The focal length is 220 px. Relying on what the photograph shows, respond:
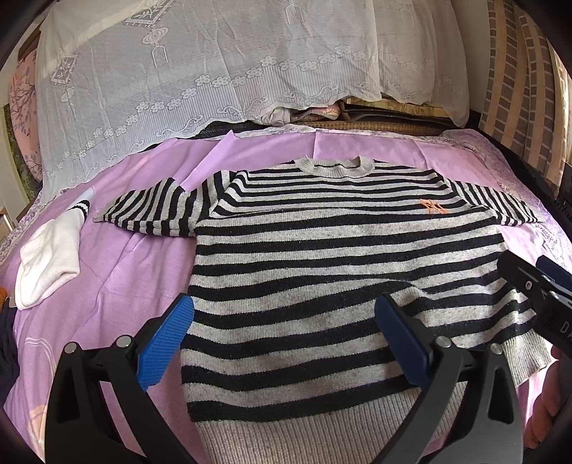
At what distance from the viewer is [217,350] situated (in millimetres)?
154

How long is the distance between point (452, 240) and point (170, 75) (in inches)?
33.09

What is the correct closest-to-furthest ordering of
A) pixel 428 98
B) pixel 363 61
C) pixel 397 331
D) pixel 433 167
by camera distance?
1. pixel 397 331
2. pixel 433 167
3. pixel 363 61
4. pixel 428 98

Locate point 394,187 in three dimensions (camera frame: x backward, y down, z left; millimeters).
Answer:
(-341, -80, -190)

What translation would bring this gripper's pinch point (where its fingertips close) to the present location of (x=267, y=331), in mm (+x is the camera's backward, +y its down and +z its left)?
(-36, 45, 14)

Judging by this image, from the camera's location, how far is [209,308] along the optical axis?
0.605 feet

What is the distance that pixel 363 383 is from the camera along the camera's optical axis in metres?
0.121

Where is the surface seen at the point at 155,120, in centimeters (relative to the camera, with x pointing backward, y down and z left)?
(-58.6, -39.0, 44.1)

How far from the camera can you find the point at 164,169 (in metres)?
0.463

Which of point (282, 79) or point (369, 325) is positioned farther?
point (282, 79)

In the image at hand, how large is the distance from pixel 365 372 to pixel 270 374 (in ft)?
0.227

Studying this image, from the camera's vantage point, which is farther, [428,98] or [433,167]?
[428,98]

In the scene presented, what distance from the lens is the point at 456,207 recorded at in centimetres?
28.1

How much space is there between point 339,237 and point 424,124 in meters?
0.701

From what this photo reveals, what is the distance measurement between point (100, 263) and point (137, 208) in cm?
13.2

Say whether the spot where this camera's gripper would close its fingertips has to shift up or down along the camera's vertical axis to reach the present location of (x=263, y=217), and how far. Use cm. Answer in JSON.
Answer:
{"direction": "up", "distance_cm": 5.4}

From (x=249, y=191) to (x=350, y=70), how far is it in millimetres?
523

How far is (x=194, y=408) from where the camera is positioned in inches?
4.16

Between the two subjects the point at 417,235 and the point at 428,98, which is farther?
the point at 428,98

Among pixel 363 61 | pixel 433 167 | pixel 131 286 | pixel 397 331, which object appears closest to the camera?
pixel 397 331

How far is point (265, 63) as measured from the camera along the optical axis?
52.4 centimetres

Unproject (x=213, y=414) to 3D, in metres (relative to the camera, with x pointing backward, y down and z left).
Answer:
(-0.105, 0.121, 0.047)

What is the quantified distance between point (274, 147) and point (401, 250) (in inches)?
14.79

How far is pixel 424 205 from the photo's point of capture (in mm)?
290

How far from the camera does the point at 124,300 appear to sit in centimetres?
20.0

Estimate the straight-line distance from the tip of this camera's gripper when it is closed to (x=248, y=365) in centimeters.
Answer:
7.2

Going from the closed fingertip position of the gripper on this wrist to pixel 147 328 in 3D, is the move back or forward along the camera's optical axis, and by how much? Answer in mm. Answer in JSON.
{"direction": "back", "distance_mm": 55}
